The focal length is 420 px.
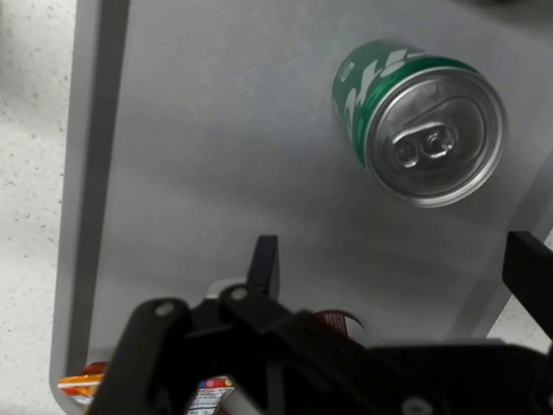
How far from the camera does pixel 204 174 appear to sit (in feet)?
0.892

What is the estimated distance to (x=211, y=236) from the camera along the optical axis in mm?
291

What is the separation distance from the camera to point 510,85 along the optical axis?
0.792 ft

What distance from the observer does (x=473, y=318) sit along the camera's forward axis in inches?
12.11

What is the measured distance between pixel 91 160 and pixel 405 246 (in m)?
0.210

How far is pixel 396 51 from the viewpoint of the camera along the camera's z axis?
0.580ft

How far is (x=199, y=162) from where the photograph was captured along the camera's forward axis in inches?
10.55

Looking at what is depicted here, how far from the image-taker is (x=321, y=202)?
278 mm

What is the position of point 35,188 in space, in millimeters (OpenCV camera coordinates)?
(-152, -12, 281)

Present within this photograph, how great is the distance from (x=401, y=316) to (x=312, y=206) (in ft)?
0.389

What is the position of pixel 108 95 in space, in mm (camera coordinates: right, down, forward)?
(-95, -63, 247)

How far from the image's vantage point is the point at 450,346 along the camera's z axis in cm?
9.0

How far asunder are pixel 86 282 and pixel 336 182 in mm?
184

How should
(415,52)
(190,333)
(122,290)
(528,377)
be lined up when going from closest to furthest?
1. (528,377)
2. (190,333)
3. (415,52)
4. (122,290)

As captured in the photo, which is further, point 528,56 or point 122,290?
point 122,290

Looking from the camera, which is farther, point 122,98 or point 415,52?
point 122,98

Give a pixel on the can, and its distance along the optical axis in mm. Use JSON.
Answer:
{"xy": [429, 139], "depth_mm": 151}

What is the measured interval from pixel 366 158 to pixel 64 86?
7.50 inches
